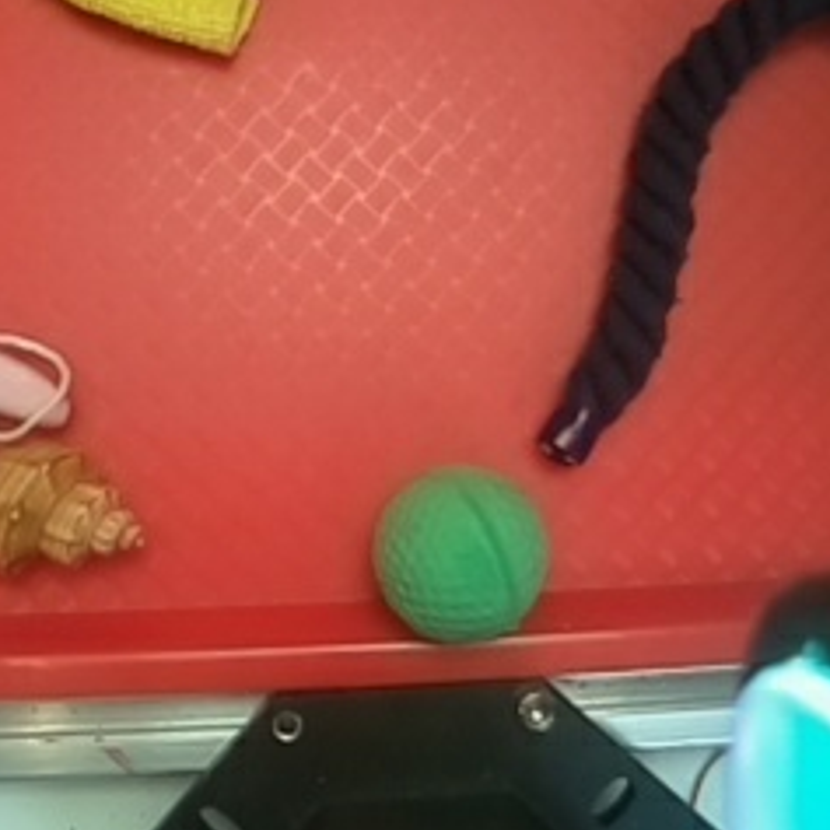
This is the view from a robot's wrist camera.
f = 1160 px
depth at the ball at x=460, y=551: 26.7 cm
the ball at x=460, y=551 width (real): 4.1 cm
